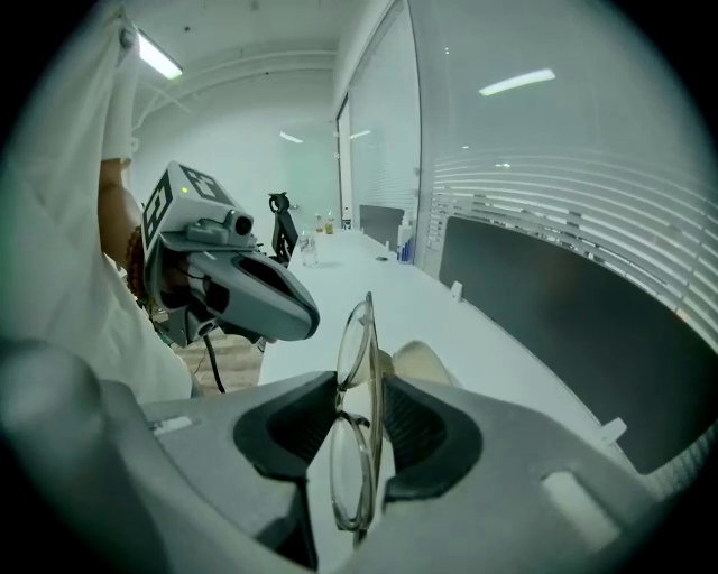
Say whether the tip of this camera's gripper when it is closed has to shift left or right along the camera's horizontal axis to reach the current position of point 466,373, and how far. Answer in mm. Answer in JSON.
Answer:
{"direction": "right", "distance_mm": 228}

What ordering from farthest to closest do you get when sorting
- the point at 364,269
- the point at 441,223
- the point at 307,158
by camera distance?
1. the point at 307,158
2. the point at 364,269
3. the point at 441,223

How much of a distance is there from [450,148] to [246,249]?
67.8 cm

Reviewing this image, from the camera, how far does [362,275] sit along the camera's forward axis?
2.347 feet

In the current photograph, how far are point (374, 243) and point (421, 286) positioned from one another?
626mm

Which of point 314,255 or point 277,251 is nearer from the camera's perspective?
point 314,255

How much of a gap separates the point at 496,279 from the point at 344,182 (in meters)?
2.096

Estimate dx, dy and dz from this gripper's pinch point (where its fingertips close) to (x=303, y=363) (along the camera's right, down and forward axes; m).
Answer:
(-0.115, 0.104, 0.223)

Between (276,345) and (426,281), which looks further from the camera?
(426,281)

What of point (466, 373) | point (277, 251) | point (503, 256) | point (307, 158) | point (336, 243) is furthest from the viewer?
point (307, 158)

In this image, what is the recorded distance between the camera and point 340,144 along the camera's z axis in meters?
1.880

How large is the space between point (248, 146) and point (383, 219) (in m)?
2.508

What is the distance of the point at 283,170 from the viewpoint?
2.031 m

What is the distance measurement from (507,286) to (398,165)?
771 millimetres

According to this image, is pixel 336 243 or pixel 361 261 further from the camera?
pixel 336 243

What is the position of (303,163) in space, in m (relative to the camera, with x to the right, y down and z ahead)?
(-0.840, -1.825, 2.045)

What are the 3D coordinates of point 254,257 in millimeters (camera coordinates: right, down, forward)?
(-101, -30, 143)

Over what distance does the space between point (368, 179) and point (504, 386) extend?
4.577ft

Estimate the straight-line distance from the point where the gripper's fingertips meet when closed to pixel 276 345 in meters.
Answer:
0.337

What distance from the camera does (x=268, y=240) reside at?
7.804 ft

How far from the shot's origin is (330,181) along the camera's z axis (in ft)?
7.345

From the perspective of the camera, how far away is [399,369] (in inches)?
12.13

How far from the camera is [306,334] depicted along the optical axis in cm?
11.2

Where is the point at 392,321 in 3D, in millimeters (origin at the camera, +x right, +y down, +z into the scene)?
(84, 88, 458)

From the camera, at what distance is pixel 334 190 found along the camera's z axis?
90.98 inches

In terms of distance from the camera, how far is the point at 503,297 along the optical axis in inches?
14.63

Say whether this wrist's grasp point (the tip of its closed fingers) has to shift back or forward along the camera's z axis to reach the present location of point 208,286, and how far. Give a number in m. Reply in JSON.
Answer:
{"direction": "back", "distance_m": 0.020}
